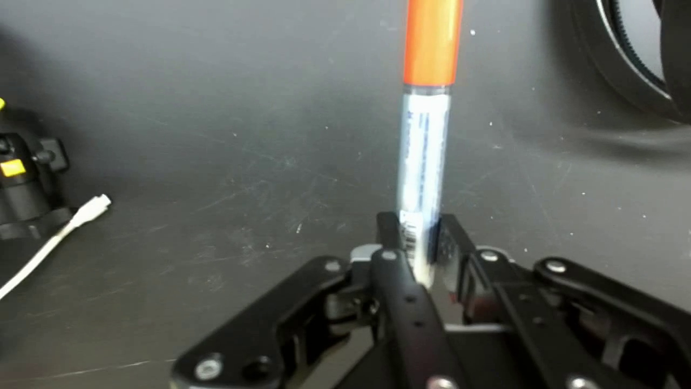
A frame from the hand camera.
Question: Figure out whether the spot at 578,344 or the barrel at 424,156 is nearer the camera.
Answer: the spot at 578,344

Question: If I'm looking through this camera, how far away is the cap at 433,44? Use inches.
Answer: approx. 5.3 inches

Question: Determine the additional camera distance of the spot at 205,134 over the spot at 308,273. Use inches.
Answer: approx. 6.4 inches

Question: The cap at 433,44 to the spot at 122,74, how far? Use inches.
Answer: approx. 8.9 inches

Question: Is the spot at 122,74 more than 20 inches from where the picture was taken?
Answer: no

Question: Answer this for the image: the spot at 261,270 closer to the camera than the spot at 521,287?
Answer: no

